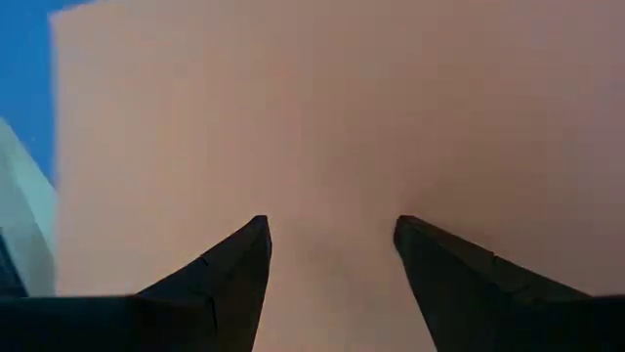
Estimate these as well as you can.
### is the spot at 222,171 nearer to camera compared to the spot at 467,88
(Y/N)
N

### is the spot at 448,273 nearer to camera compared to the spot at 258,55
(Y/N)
Y

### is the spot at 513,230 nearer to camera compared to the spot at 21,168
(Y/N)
Y

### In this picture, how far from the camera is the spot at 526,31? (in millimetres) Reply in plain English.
75 mm from the camera.

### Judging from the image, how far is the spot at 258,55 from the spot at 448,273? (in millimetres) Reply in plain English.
It's about 87 mm.

